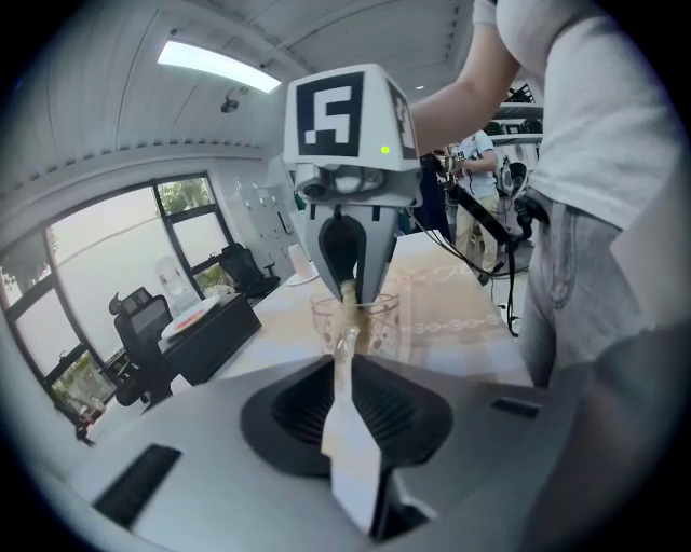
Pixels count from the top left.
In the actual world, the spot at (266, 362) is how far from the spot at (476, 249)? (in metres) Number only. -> 2.181
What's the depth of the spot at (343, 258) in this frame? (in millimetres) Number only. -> 172
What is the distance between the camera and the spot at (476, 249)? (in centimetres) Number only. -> 156.0
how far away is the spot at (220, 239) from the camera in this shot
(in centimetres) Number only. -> 230.7
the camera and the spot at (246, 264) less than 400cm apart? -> Yes.
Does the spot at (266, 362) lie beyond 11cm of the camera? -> Yes.
